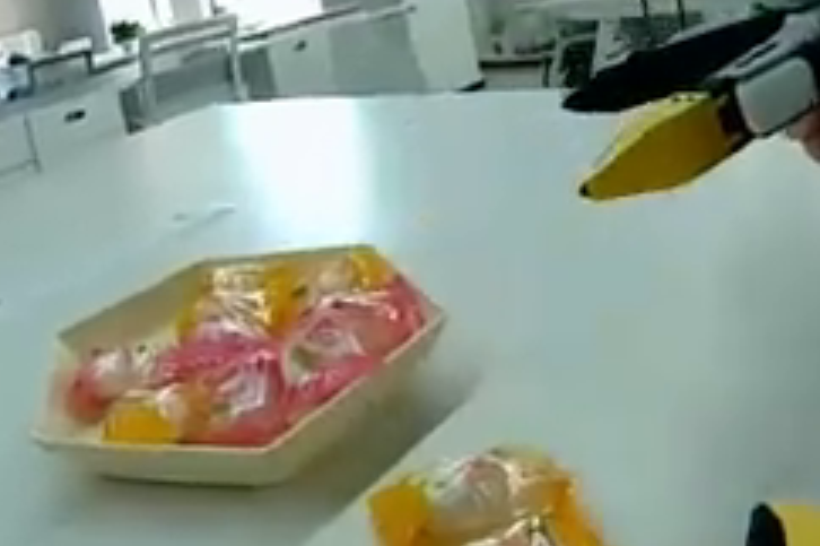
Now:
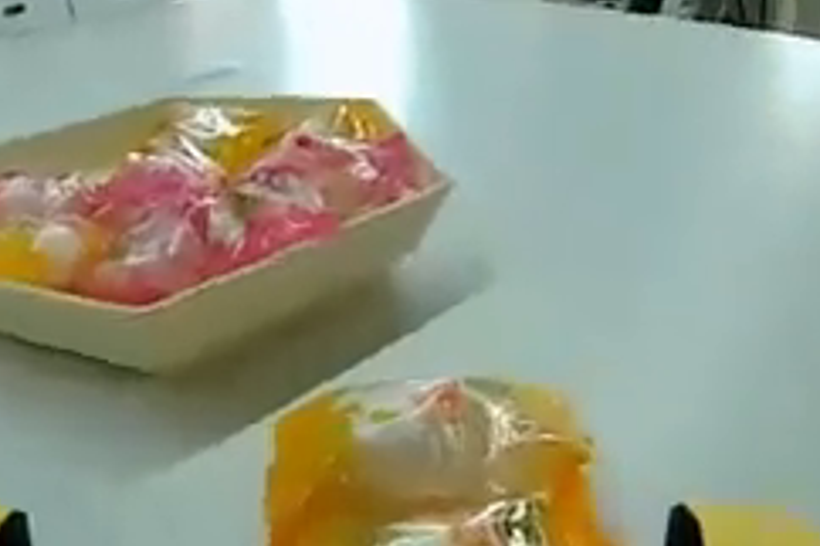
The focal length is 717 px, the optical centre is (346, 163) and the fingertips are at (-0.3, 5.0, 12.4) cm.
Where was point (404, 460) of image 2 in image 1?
[461, 509]
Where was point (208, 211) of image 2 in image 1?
[278, 365]
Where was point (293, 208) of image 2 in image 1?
[344, 355]
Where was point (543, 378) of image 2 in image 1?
[534, 441]
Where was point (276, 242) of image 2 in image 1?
[338, 381]
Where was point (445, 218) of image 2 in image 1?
[447, 338]
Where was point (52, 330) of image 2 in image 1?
[190, 471]
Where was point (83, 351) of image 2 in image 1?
[214, 481]
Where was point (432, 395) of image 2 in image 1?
[467, 466]
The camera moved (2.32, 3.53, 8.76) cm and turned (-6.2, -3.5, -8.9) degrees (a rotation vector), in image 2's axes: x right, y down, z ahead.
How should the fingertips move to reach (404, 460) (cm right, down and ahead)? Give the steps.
Same point in image 1: (461, 509)
Lens distortion: too large to triangulate
Depth ≈ 13.3 cm
Right of the camera ≈ 1.1 cm
Down from the camera ≈ 5.9 cm
Offset = (right, down, depth) - fingertips = (1.1, 5.9, 13.3) - (-0.3, 5.0, 12.4) = (1.4, 0.9, 0.9) cm
Between the fingers? maybe
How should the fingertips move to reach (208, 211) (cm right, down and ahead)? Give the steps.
Same point in image 1: (278, 365)
Lens distortion: small
Corrected for the turn = (278, 365) rotated by (6.2, 3.5, 8.9) degrees = (299, 274)
Shift in x = 299 - 208 = 91 px
Pixels from centre = 299 - 346 = -47 px
Depth = (focal length · move right - pixels from centre · move ahead) / shift = (717 · 2.32 - (-47) · 8.76) / 91 = (1663.44 - (-411.72)) / 91 = 2075.16 / 91 = 22.8 cm
Right of the camera = (x - centre x) · depth / focal length = (208 - 346) · 22.8 / 717 = -4.4 cm
Down from the camera = (y - centre y) · depth / focal length = (211 - 163) · 22.8 / 717 = 1.5 cm
Offset = (right, down, depth) - fingertips = (-4.4, 1.5, 22.8) - (-0.3, 5.0, 12.4) = (-4.1, -3.5, 10.4) cm
Between the fingers? no
